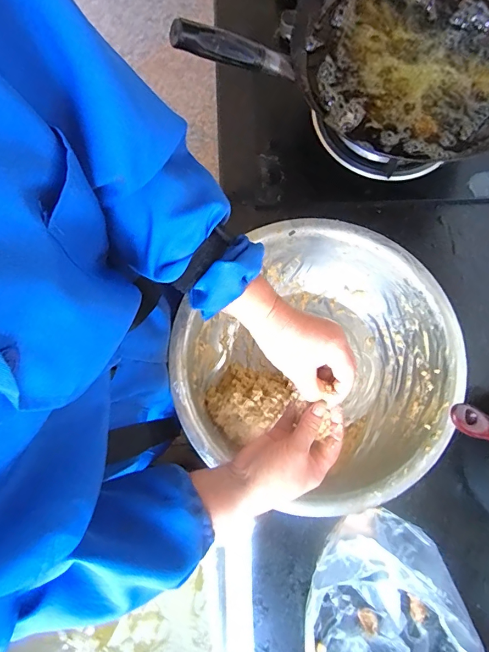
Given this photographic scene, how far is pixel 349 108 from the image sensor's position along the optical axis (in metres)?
0.578

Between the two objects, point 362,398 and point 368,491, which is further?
point 362,398

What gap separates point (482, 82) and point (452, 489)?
0.580m

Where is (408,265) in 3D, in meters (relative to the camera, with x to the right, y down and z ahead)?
(0.218, -0.081, 0.550)

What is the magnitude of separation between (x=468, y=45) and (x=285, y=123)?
28.1 cm

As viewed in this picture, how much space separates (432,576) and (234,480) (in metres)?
0.327

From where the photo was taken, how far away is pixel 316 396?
1.360ft

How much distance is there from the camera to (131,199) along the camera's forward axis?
1.079ft

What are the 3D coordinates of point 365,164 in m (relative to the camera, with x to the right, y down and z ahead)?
(0.198, -0.266, 0.679)

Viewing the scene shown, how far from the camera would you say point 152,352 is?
0.445 meters

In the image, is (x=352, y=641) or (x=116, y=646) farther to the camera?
(x=116, y=646)

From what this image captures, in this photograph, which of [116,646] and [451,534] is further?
[116,646]

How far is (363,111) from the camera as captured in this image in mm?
577

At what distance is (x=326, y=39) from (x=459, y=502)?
698 mm

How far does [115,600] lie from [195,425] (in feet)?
0.696

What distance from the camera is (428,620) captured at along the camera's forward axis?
555 mm

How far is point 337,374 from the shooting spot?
1.355 feet

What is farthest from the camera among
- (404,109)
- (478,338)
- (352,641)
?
(478,338)

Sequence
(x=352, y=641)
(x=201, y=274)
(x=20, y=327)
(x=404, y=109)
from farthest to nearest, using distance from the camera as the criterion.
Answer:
(x=404, y=109) → (x=352, y=641) → (x=201, y=274) → (x=20, y=327)

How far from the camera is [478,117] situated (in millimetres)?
581

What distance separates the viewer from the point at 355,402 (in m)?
0.609

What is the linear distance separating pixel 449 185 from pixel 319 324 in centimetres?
43.5

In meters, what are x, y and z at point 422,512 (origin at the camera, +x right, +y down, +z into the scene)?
(0.251, 0.264, 0.585)
